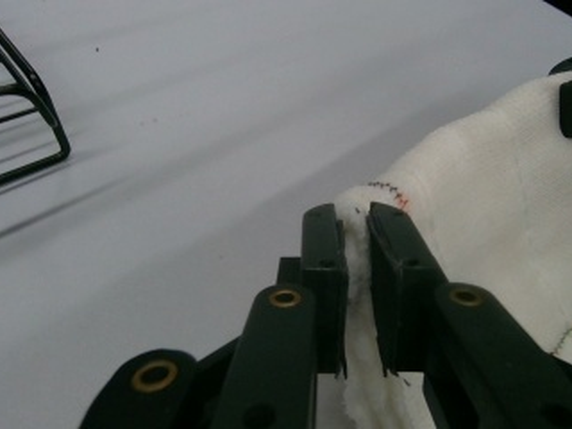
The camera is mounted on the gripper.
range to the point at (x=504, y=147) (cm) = 13.0
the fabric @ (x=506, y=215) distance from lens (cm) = 13.6
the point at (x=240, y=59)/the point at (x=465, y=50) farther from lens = point at (x=465, y=50)
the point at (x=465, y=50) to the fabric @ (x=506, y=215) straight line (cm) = 22.7
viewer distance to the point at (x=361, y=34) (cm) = 29.7
